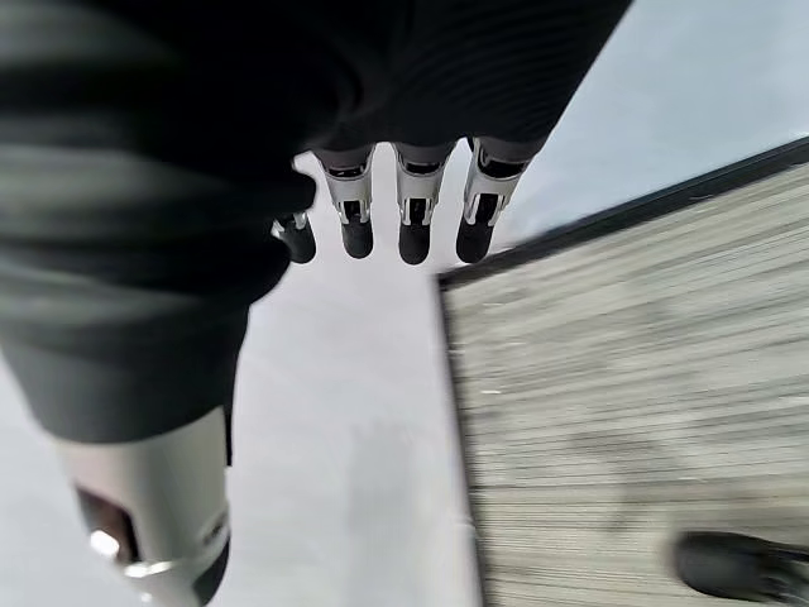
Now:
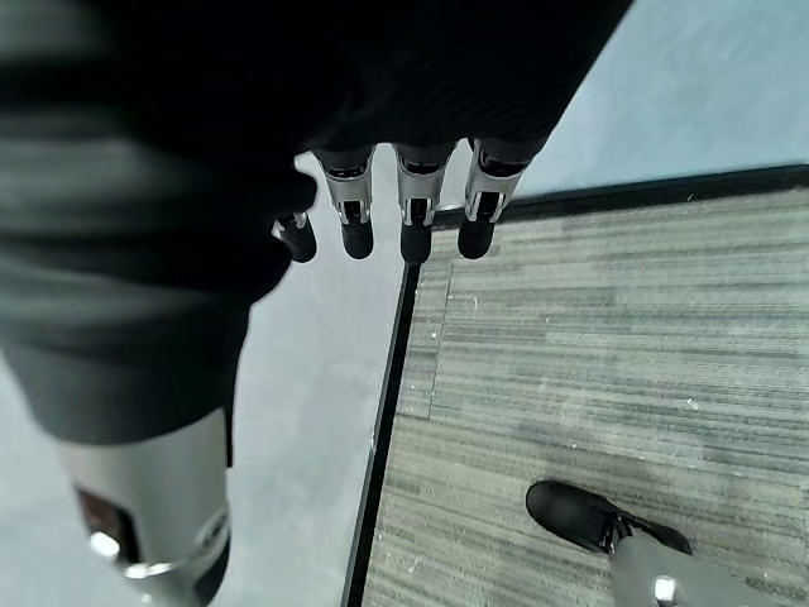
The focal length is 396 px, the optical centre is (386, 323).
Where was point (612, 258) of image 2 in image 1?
[650, 271]
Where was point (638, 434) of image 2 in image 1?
[756, 446]
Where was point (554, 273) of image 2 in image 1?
[595, 301]
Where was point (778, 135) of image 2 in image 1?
[771, 114]
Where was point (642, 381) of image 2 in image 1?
[736, 387]
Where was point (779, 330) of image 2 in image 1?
out of view
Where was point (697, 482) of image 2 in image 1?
out of view
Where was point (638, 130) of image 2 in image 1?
[633, 149]
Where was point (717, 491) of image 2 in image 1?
out of view
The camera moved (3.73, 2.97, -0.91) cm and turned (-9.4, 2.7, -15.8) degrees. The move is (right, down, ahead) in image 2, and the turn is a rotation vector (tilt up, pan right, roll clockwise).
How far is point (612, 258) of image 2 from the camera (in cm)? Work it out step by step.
Match in image 1: (650, 271)
Lens distortion: small
With the camera's turn undone = (650, 271) rotated by (9.4, -2.7, 15.8) degrees = (642, 278)
Parallax in x = 642 - 612 = 30 px
Pixels from centre = 642 - 386 = 256 px
Depth = (focal length · move right - pixels from centre · move ahead) / parallax = (396 · 3.73 - 256 · (-0.91)) / 30 = (1477.08 - (-232.96)) / 30 = 1710.04 / 30 = 57.0 cm
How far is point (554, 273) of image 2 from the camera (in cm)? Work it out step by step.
Match in image 1: (595, 301)
Lens distortion: small
With the camera's turn undone = (595, 301) rotated by (9.4, -2.7, 15.8) degrees = (581, 292)
Parallax in x = 581 - 554 = 27 px
Pixels from centre = 581 - 386 = 195 px
Depth = (focal length · move right - pixels from centre · move ahead) / parallax = (396 · 3.73 - 195 · (-0.91)) / 27 = (1477.08 - (-177.45)) / 27 = 1654.53 / 27 = 61.3 cm
